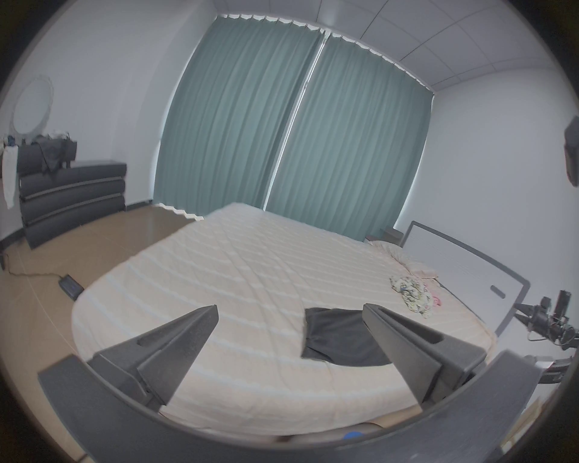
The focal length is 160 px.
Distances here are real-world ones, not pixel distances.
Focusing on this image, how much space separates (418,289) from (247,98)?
2.328 metres

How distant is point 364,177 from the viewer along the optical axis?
1.770 meters

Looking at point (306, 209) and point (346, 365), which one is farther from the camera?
point (306, 209)

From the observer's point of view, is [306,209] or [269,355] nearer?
[269,355]

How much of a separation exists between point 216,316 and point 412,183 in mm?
2540

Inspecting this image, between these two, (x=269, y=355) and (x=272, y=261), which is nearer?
(x=269, y=355)

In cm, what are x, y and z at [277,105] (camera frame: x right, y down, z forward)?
(-12.7, -142.2, 146.5)

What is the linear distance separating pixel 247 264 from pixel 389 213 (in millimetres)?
2117

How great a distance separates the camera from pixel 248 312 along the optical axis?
0.386 metres

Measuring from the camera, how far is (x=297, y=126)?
1.550 metres

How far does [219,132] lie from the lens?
5.043 feet

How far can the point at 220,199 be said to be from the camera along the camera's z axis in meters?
1.805

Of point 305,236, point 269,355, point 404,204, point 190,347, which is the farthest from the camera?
point 404,204

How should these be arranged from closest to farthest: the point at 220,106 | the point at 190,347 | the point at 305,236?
the point at 190,347
the point at 305,236
the point at 220,106

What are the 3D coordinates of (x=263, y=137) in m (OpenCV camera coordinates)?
(-0.287, -1.058, 1.589)

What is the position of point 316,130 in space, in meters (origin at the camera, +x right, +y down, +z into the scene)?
(0.312, -1.148, 1.572)

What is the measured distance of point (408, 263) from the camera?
3.806 feet

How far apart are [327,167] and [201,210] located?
1652mm

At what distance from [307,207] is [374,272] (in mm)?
1139

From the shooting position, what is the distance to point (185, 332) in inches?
2.27

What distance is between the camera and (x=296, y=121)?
1.532 metres

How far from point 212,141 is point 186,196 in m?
0.761

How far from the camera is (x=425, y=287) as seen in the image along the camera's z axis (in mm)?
709
